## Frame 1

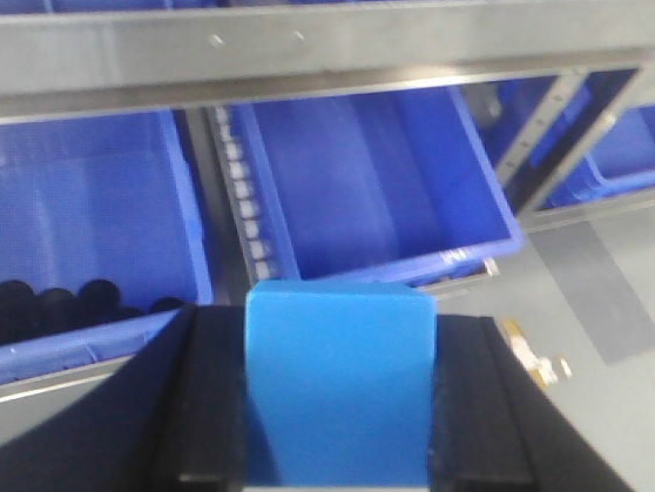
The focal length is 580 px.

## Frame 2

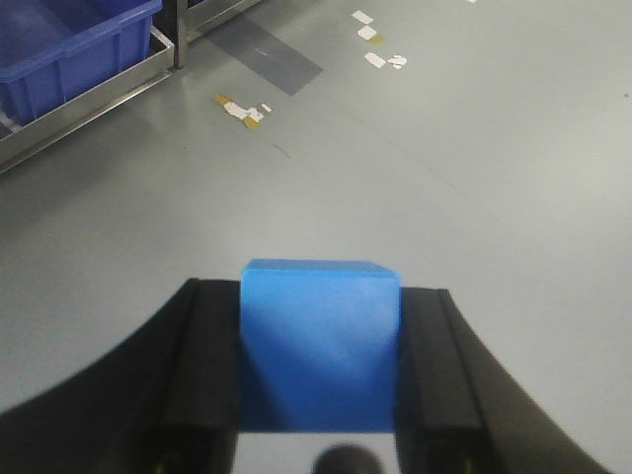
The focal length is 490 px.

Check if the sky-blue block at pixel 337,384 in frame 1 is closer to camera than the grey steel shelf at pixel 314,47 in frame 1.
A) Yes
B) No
A) Yes
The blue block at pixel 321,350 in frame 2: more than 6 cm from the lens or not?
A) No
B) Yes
B) Yes
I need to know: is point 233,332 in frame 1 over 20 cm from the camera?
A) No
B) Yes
A) No
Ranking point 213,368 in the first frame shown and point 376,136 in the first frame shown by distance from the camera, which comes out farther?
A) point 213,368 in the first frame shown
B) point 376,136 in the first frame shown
B) point 376,136 in the first frame shown
